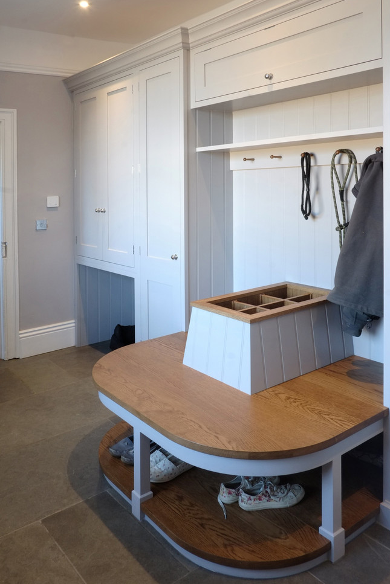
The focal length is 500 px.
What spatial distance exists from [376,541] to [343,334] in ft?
2.87

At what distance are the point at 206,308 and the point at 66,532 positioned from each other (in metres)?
1.03

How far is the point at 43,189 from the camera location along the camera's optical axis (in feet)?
12.6

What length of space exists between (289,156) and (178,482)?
66.5 inches

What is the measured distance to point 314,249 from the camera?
8.39 ft

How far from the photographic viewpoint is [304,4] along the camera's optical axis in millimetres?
2119

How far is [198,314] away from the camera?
216 centimetres

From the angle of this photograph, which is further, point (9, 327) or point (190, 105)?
point (9, 327)

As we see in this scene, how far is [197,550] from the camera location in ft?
5.55

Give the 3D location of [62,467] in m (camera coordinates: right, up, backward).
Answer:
(-0.63, -0.83, -2.36)

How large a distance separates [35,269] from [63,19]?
5.85ft

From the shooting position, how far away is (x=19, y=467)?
2.36 metres

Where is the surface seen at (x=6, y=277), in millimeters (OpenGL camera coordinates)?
(-1430, 110, -3769)

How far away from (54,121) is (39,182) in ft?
1.57

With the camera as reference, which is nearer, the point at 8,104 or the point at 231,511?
the point at 231,511

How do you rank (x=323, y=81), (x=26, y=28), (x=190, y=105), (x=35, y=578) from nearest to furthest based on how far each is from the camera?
1. (x=35, y=578)
2. (x=323, y=81)
3. (x=190, y=105)
4. (x=26, y=28)

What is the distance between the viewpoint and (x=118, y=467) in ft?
7.21

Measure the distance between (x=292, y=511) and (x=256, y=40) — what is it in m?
2.08

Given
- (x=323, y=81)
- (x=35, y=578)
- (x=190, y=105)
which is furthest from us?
(x=190, y=105)

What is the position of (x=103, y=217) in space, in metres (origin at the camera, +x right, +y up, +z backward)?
(-0.66, 0.54, -3.62)

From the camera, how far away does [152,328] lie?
127 inches

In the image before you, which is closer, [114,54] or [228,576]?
[228,576]

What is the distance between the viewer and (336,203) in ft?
7.84
